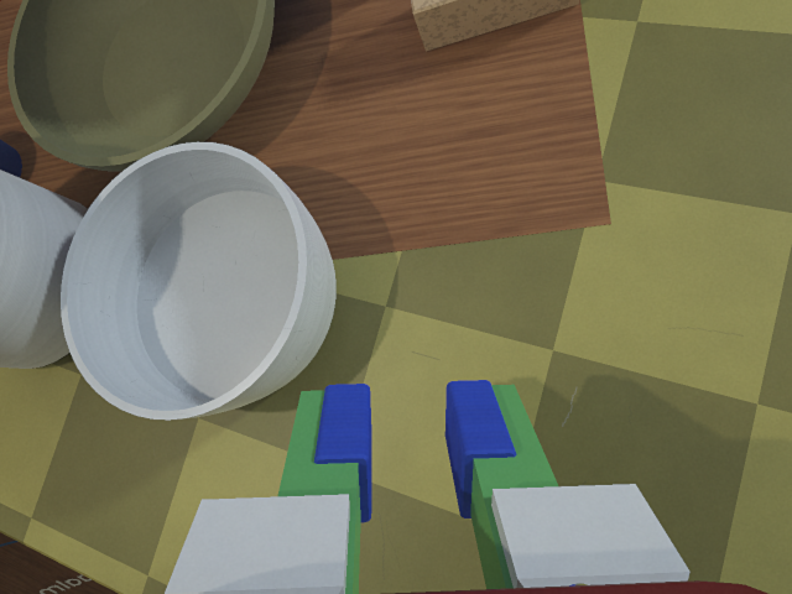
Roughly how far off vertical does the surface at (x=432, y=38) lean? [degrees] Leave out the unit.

0

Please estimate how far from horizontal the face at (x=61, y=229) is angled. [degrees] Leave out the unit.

90

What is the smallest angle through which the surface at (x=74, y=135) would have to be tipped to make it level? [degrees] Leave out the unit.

48

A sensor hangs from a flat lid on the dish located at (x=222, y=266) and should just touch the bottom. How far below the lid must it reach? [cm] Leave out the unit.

2.9

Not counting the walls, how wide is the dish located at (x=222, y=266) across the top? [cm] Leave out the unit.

8.5

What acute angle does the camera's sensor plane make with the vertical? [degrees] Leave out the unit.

72

